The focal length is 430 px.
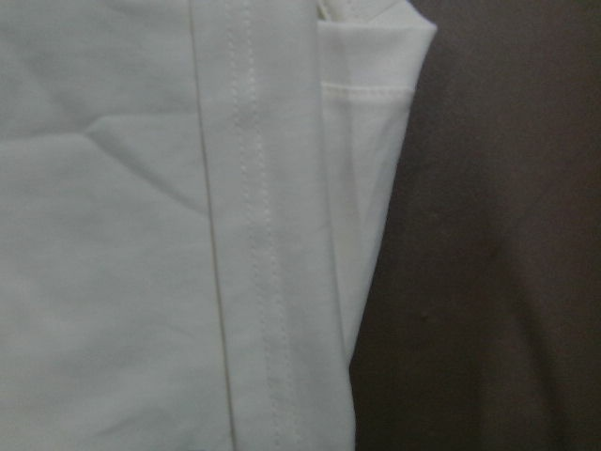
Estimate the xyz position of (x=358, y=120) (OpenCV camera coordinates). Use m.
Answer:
(0.019, -0.034, 0.143)

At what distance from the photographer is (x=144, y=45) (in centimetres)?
14.2

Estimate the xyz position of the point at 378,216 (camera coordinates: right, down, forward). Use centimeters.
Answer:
(2.6, -0.2, 14.4)

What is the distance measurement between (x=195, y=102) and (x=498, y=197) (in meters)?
0.106

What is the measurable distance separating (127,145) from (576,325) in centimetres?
16.2

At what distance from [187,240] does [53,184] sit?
0.154 ft

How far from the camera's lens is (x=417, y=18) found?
0.142m

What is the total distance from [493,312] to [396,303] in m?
0.033

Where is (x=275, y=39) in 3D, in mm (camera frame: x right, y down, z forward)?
(-8, -60, 141)

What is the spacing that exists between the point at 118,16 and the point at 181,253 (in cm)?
7.9

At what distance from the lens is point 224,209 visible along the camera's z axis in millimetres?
142

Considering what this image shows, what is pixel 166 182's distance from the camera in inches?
5.60

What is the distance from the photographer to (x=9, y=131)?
14.0cm

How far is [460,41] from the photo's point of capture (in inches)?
5.75

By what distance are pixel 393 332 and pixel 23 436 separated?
0.124 meters

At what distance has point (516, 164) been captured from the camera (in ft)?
0.482

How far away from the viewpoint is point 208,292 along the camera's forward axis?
0.142m

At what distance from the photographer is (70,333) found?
0.460ft
